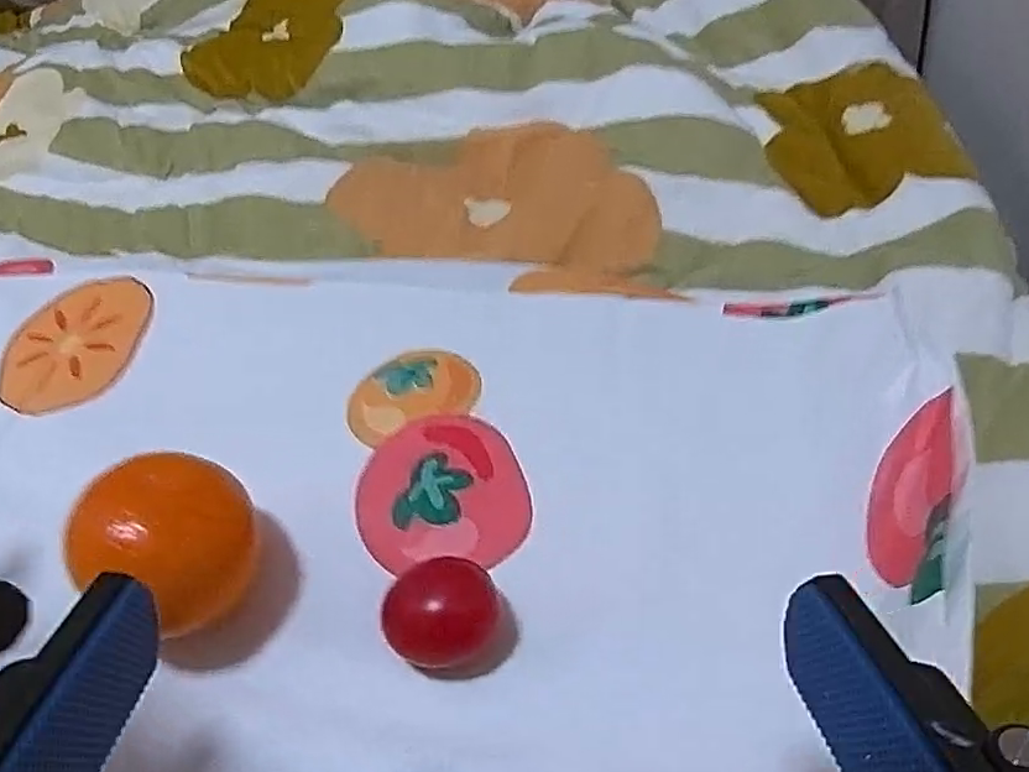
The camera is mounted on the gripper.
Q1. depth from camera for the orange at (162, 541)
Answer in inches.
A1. 7.7 in.

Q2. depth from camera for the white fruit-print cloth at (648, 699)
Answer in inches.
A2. 7.6 in.

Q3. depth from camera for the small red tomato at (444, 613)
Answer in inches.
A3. 7.7 in.

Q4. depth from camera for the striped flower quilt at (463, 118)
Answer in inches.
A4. 27.5 in.

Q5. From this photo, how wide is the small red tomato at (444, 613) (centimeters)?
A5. 3.3 cm.

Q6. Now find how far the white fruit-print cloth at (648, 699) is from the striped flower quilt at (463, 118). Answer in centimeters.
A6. 60.7 cm.

